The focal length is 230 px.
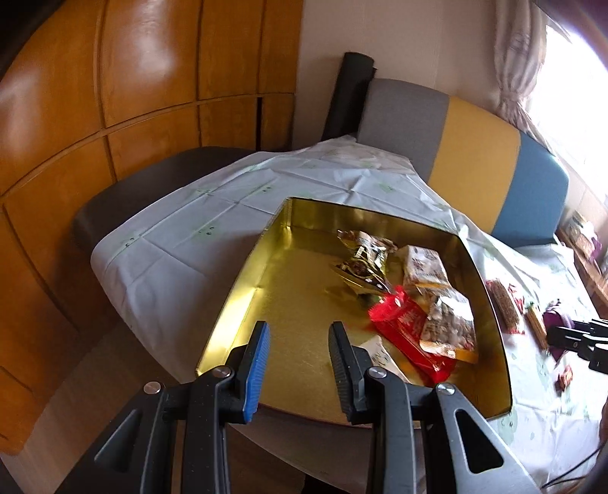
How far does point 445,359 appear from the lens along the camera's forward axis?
18.4 centimetres

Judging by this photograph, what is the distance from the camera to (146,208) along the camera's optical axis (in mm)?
387

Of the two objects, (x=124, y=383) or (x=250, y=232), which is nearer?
(x=250, y=232)

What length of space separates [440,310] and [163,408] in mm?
236

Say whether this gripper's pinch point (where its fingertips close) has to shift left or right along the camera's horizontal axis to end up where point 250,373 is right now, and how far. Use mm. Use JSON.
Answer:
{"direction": "left", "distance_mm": 17}

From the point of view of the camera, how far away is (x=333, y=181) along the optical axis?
0.494 meters

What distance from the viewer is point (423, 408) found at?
61 millimetres

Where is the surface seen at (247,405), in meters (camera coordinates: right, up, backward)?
(-0.017, -0.046, -0.066)

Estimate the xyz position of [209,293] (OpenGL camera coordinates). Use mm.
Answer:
(-105, -33, -259)

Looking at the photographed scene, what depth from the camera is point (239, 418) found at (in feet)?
0.203

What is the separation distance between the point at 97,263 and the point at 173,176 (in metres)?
0.318

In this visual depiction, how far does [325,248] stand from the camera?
1.070 feet

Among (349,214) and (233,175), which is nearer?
(349,214)

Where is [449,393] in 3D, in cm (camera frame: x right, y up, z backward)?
(5.2, -4.4, -5.9)

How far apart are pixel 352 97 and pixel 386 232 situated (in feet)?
3.187

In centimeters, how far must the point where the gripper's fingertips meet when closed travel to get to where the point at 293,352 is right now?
9.5

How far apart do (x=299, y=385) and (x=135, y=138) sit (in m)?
0.794

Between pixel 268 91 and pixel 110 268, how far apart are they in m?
1.152

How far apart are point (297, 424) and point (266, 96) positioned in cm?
130.9

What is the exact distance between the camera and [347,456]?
5.72 inches

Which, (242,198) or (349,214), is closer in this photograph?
(349,214)

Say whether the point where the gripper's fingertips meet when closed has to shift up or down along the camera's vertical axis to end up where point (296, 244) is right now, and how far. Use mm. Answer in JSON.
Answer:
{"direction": "up", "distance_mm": 64}

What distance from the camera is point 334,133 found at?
40.74 inches

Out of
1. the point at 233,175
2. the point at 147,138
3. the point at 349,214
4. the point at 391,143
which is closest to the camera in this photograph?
the point at 349,214

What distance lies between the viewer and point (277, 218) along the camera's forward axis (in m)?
0.296

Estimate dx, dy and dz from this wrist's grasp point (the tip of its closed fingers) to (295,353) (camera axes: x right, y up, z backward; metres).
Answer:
(-0.003, -0.049, -0.081)

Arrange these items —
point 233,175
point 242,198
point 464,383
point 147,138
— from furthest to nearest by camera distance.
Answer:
point 147,138 → point 233,175 → point 242,198 → point 464,383
